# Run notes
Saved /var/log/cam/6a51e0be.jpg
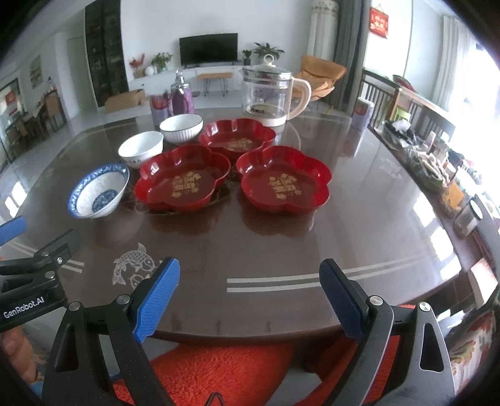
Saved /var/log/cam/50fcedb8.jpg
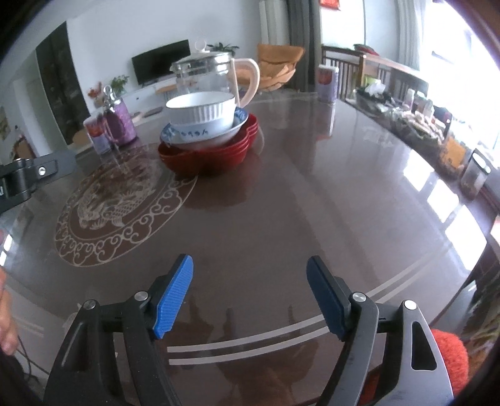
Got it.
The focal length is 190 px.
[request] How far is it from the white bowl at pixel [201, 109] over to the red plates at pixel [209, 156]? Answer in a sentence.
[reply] It comes to 69 mm.
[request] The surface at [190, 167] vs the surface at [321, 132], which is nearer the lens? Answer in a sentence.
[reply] The surface at [190, 167] is closest.
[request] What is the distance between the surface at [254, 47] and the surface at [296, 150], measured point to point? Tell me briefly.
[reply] 2927 mm or so.
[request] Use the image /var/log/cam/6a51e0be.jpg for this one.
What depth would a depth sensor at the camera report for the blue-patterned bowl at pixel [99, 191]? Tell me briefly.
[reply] About 337 mm.
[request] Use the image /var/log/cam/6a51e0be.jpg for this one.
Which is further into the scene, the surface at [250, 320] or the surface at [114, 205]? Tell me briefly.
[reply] Looks like the surface at [114, 205].
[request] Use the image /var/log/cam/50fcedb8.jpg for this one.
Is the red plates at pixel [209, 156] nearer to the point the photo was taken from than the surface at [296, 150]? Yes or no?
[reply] Yes
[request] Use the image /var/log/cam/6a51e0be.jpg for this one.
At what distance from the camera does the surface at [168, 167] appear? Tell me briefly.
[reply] 387 mm or so.
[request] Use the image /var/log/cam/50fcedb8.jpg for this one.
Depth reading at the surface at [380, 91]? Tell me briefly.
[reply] 588 mm or so.
